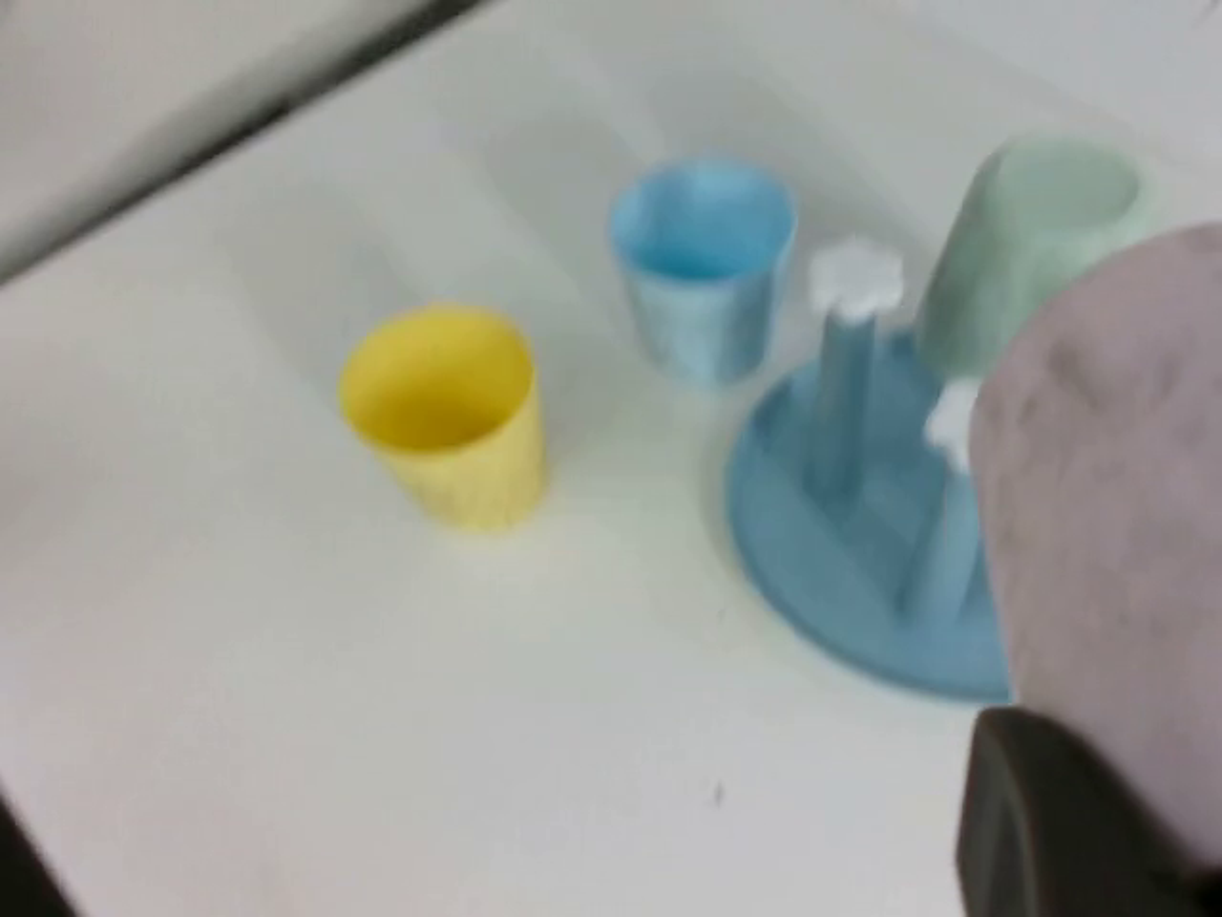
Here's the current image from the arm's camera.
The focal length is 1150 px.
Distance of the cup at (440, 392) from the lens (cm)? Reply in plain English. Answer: The distance from the camera to the cup at (440, 392) is 50.4 cm.
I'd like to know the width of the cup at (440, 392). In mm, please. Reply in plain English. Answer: In reality, the cup at (440, 392) is 100 mm wide.
